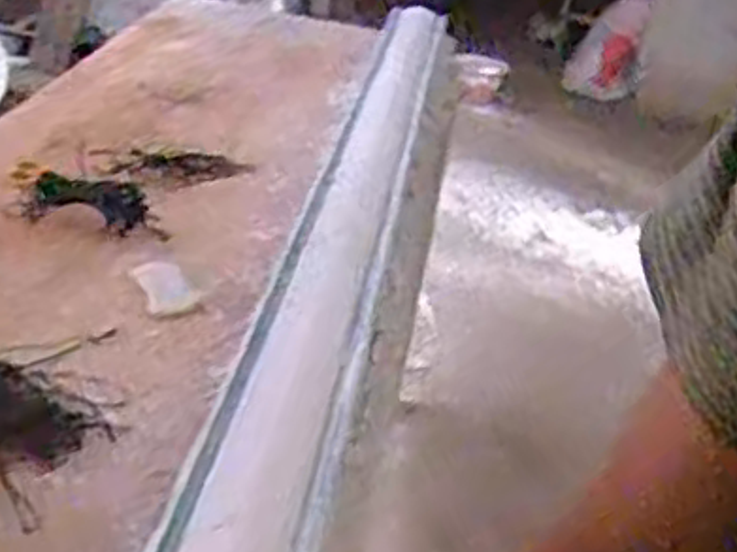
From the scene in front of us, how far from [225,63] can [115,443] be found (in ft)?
3.856

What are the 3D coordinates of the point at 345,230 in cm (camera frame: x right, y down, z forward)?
(-2.6, -5.3, 127.1)

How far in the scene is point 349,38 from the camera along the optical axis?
87.78 inches

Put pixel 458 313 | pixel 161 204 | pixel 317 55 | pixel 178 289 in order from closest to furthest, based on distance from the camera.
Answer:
pixel 178 289
pixel 161 204
pixel 317 55
pixel 458 313

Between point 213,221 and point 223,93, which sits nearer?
point 213,221

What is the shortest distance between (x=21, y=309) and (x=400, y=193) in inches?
20.86

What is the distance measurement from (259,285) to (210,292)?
2.32 inches

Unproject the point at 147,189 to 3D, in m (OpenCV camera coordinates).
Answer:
(-0.279, -0.110, 1.401)

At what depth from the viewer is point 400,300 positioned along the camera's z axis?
1.302 meters

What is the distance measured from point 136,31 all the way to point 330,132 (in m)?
0.524

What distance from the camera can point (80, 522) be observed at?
844mm

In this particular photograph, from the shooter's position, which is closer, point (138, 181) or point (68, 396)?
point (68, 396)

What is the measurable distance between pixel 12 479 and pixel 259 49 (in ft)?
4.601

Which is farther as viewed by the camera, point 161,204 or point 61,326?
point 161,204

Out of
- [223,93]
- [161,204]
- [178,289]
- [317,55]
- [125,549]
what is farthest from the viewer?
[317,55]

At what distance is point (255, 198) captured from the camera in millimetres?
1459

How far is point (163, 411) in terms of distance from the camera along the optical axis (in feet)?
3.226

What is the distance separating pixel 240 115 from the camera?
5.759 ft

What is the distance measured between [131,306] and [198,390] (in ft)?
0.551

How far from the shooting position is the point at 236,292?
3.947ft

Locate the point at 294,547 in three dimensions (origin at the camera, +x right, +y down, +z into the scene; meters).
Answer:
(-0.051, 0.187, 0.761)

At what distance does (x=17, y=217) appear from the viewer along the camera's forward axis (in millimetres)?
1303

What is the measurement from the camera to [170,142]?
5.264 feet
